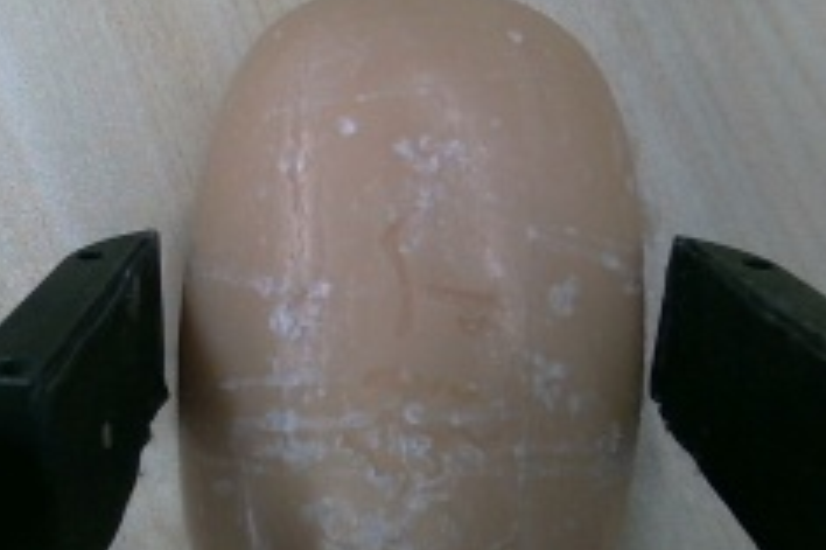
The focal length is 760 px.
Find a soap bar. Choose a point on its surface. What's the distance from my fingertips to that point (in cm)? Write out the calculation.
Where the fingertips would meet: pixel (394, 268), depth ≈ 11.2 cm
Soap bar: pixel (411, 310), depth ≈ 8.6 cm
Forward = object depth − fingertip depth = 8.6 − 11.2 = -2.6 cm
Right of the fingertips ≈ 0.0 cm
Down from the fingertips ≈ 0.3 cm
Total distance = √(forward² + right² + down²) = √((-2.6)² + 0.0² + 0.3²) = 2.6 cm
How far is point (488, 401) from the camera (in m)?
0.086
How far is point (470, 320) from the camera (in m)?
0.087
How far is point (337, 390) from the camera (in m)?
0.084
